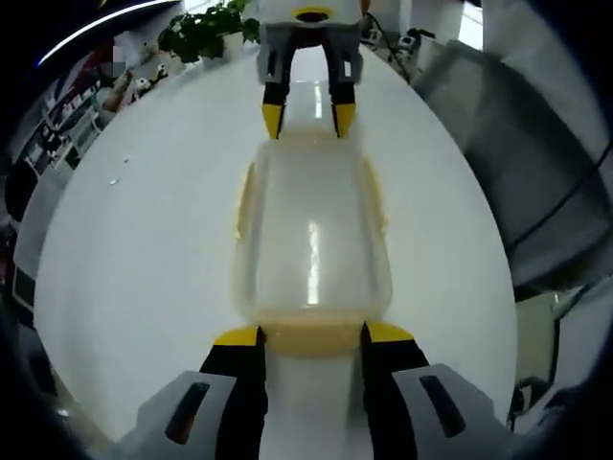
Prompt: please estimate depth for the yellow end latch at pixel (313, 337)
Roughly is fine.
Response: 12 cm.

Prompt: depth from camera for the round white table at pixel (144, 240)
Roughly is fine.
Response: 18 cm.

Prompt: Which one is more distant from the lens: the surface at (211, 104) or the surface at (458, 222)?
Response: The surface at (211, 104).

